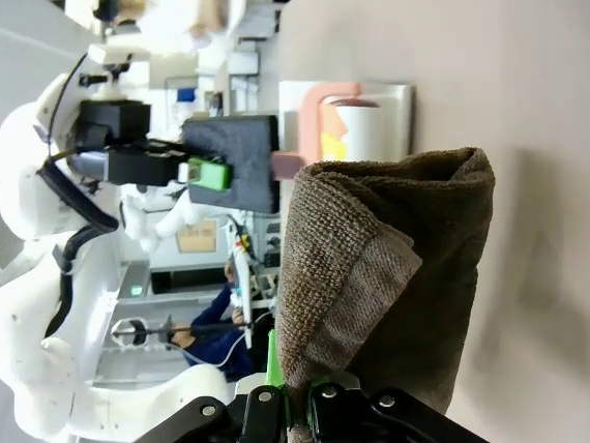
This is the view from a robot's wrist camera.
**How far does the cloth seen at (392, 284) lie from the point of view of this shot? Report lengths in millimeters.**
104 millimeters.

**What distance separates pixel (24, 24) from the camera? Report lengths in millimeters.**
2319 millimeters.

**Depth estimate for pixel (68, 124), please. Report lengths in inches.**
13.2 inches.

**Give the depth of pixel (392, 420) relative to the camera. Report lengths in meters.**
0.086 meters.

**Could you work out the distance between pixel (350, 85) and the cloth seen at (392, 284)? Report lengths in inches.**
8.3 inches.

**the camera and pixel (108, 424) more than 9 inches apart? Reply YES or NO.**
YES.

